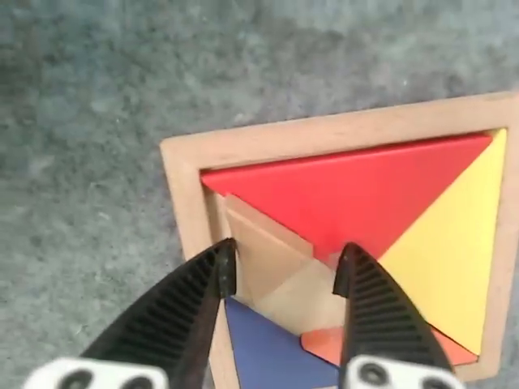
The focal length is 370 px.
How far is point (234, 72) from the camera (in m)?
0.12
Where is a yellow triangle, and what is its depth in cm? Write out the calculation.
Pixel: (440, 259)
Edges: (406, 231), (493, 242)
Size in the image = √((493 − 406)² + (242 − 231)²) = 88 px
Physical size ≈ 3.4 cm
Distance from the camera = focal length × physical size ÷ size in the image = 370 × 3.4 ÷ 88 = 14.3 cm
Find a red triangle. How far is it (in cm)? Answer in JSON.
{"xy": [362, 196], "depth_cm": 12.8}
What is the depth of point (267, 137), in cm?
12.3
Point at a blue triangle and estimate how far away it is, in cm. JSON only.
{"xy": [271, 358], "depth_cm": 15.4}
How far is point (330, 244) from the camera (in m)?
0.14
